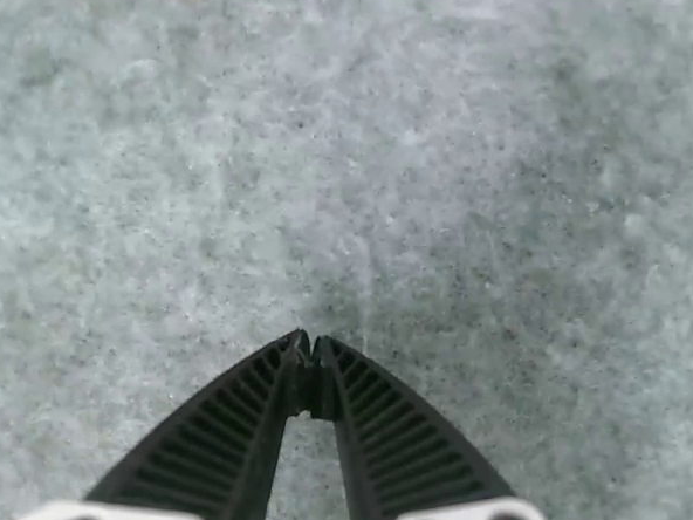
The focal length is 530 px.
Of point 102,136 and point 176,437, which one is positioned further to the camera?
point 102,136

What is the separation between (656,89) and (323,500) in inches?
5.51

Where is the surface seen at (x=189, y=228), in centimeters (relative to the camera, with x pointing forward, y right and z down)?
(14.2, -4.2, -0.8)

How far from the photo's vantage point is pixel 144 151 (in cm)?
14.3

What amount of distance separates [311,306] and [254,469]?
0.181ft

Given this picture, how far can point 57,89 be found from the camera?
14.4cm

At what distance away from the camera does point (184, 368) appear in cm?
13.9

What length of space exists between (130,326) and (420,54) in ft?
0.35

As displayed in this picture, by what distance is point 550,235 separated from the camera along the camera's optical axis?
14.2 cm

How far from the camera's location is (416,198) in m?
0.14

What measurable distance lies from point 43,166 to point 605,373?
0.16 m

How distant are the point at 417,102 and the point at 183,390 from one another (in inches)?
3.89

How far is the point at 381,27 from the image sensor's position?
0.15 metres

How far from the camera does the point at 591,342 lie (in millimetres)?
141

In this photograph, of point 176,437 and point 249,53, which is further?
point 249,53

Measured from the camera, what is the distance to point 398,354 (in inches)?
5.51

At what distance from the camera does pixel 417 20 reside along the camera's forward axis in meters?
0.15

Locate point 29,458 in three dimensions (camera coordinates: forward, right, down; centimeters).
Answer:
(13.7, -8.3, 5.2)

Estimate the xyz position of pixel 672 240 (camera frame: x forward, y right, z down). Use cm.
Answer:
(14.3, 8.6, -0.5)

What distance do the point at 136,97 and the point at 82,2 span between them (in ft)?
0.10
